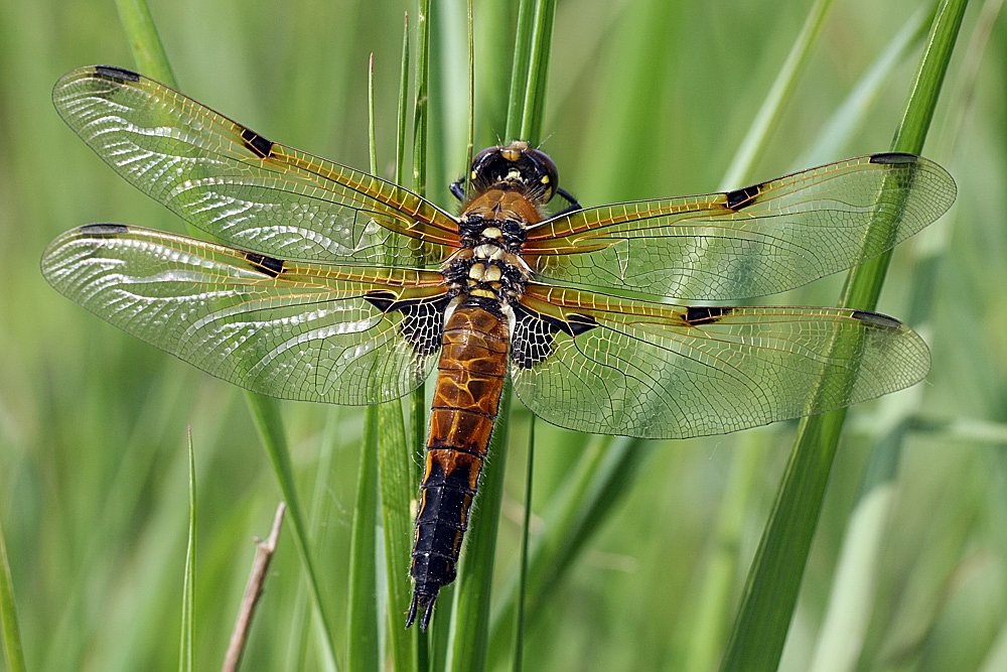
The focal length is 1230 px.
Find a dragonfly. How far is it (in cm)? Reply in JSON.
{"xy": [485, 291], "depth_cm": 10.5}
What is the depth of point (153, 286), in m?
0.10
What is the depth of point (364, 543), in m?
0.09
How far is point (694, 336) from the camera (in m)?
0.10
